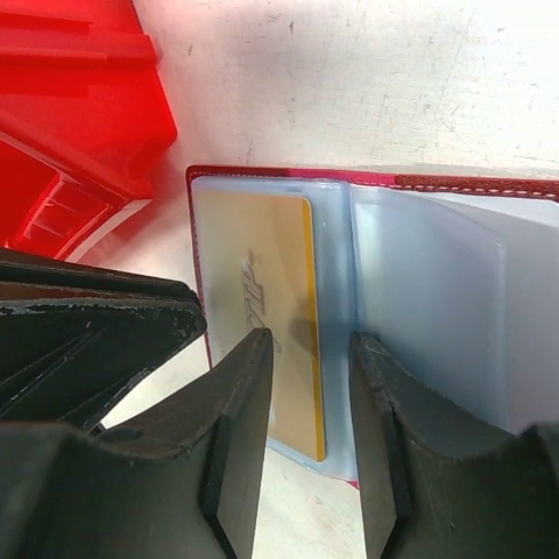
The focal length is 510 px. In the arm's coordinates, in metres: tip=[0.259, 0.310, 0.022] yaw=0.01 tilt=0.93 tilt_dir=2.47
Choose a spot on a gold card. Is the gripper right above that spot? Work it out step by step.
Gold card: at (253, 226)
Where the gripper would land: (312, 339)
Gap right in the picture ~ -0.026 m
Gap up in the picture ~ 0.030 m
Picture right, in the arm's axes = (cos(yaw), sin(yaw)) = (cos(0.01), sin(0.01)) = (1.000, 0.010)
Picture up, in the arm's axes = (-sin(yaw), cos(yaw)) = (-0.010, 1.000)
Move = gap right * picture right + gap up * picture up = -0.026 * (1.000, 0.010) + 0.030 * (-0.010, 1.000) = (-0.026, 0.030) m
New position = tip + move = (0.259, 0.310) + (-0.026, 0.030) = (0.233, 0.340) m
Distance to move = sqrt((-0.026)**2 + 0.030**2) = 0.040 m
Lined up (within 0.02 m)? 0.040 >= 0.02, so no
